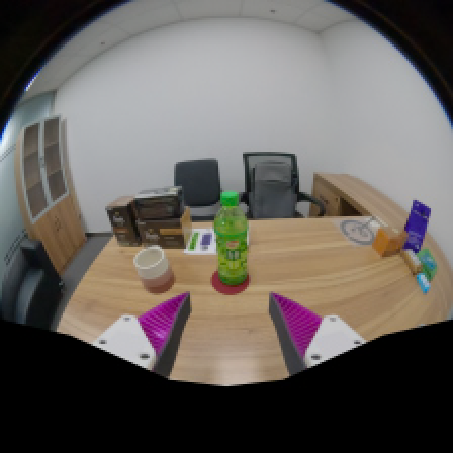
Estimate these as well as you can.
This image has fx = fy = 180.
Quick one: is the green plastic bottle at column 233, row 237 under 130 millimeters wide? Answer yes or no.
Yes
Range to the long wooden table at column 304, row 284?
The depth is 364 millimeters.
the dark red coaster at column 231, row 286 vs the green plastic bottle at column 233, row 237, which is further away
The dark red coaster is deeper.
